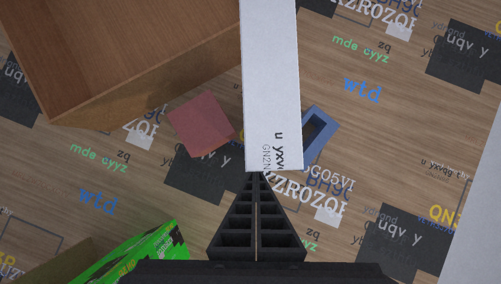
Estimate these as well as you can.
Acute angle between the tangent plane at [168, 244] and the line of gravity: 0 deg
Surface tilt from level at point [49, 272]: 75 deg
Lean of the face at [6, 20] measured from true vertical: 0 deg
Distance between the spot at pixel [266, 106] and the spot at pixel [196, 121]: 12.2 centimeters
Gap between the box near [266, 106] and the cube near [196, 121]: 1.2 centimeters
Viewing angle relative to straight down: 3 deg
